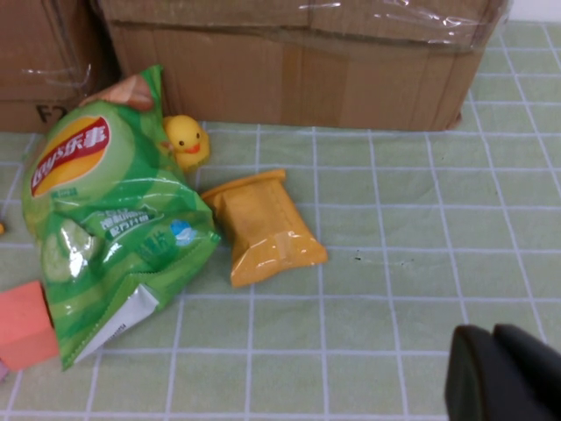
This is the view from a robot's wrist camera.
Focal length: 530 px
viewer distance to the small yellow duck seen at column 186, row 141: 41cm
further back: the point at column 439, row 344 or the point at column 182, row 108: The point at column 182, row 108
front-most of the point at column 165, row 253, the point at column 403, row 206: The point at column 165, row 253
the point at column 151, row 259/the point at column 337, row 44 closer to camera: The point at column 151, row 259
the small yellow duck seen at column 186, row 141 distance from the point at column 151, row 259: 12cm
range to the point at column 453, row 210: 41cm
